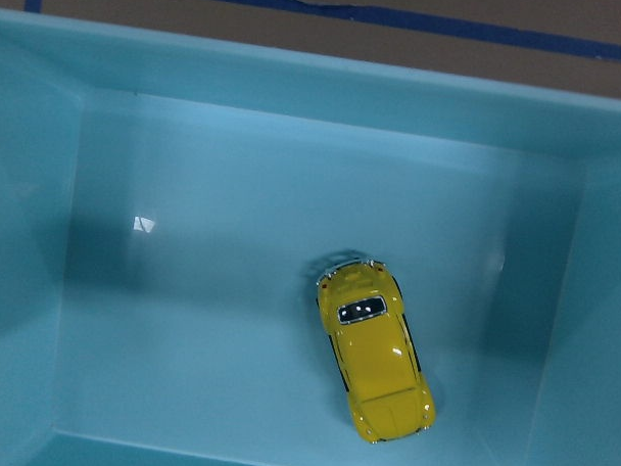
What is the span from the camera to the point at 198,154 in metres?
0.28

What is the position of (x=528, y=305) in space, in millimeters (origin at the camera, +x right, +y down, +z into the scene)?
(133, 44, 288)

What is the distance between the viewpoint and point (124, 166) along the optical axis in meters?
0.28

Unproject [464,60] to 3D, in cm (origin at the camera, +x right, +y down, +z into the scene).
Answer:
(9.3, -10.4, 28.4)

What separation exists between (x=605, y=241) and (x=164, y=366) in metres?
0.27

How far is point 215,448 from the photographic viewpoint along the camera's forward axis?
0.30 metres

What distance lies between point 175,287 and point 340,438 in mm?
139

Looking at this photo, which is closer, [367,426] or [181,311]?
[367,426]

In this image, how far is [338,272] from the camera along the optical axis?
26.9 centimetres

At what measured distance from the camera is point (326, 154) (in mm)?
280

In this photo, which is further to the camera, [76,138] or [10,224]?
[76,138]

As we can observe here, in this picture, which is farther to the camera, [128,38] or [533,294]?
[533,294]

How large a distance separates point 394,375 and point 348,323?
0.123ft

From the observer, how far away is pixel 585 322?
0.26 m

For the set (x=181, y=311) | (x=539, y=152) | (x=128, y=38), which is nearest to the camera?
(x=128, y=38)

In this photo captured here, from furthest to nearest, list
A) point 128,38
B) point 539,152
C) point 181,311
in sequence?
point 181,311 → point 539,152 → point 128,38

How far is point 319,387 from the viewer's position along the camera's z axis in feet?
0.96

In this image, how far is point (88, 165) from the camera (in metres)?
0.28

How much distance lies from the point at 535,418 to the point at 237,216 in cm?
22.1

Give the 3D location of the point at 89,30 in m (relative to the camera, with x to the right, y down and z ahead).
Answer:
(-0.077, -0.070, 0.162)

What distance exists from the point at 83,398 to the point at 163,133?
174 millimetres

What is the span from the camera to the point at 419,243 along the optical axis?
0.28 m

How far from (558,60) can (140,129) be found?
0.833 ft
